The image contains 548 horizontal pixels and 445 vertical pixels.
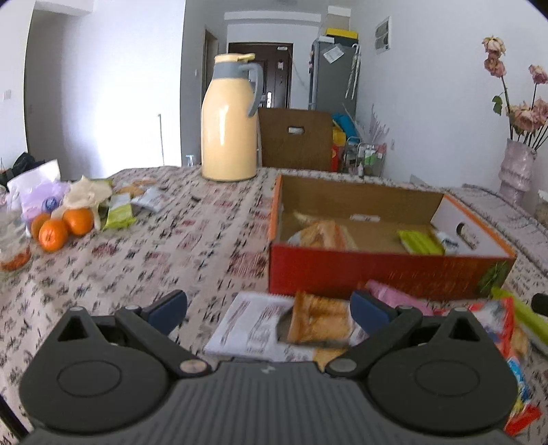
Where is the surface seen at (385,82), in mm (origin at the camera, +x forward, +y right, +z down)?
(1832, 1028, -1297)

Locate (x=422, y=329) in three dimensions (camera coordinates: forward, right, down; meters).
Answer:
(0.077, 0.056, 0.037)

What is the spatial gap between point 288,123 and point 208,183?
75.0 centimetres

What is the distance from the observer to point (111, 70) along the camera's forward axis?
82.92 inches

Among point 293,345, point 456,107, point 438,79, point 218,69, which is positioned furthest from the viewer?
point 438,79

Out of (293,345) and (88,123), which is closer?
(293,345)

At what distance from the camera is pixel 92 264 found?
11.02 inches

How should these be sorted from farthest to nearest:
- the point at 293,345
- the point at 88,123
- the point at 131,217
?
the point at 88,123 > the point at 131,217 > the point at 293,345

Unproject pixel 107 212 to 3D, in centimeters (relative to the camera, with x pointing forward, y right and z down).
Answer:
(40.6, -29.9, -3.1)

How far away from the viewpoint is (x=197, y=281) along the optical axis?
0.900 ft

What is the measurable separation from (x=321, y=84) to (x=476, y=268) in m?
3.029

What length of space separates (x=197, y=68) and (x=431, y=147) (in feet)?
9.259

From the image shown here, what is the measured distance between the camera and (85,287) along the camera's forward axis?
240 millimetres

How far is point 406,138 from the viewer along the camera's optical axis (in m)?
1.572

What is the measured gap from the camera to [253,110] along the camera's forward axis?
1.721 ft

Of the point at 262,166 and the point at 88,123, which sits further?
the point at 88,123

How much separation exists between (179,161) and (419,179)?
7.759 feet

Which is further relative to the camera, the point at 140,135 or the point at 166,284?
the point at 140,135

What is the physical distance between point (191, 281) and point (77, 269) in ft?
0.547

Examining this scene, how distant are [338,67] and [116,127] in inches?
106.77

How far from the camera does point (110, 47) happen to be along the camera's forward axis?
1964 millimetres

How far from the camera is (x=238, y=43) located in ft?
12.423

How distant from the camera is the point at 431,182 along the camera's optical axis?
4.163 feet
